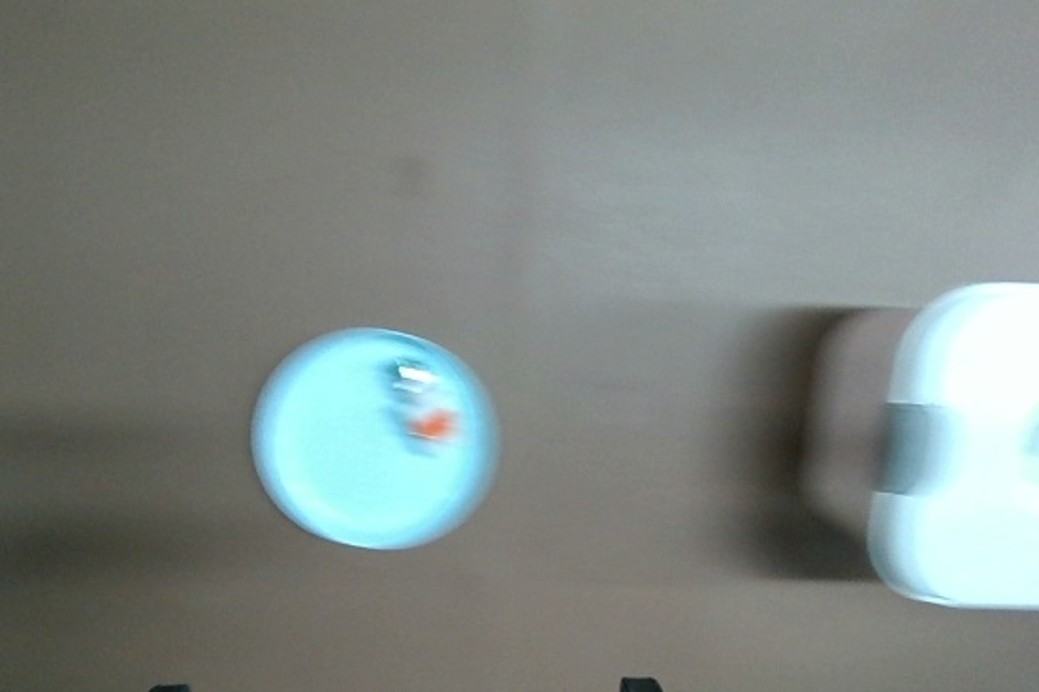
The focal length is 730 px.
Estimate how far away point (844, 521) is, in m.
0.607
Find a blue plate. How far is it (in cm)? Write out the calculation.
Pixel: (373, 437)
Edges: (255, 408), (496, 469)
Size in the image = √((496 − 255)² + (469 − 408)²) = 249 px
Real size ≈ 20.9 cm
Depth = focal length × real size / size in the image = 730 × 20.9 / 249 = 61.3 cm
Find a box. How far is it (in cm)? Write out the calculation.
Pixel: (975, 440)
Edges: (927, 307), (927, 600)
Size in the image = 600 − 307 = 293 px
Real size ≈ 21.8 cm
Depth = focal length × real size / size in the image = 730 × 21.8 / 293 = 54.3 cm
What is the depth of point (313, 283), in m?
0.588
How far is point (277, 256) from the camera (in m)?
0.582
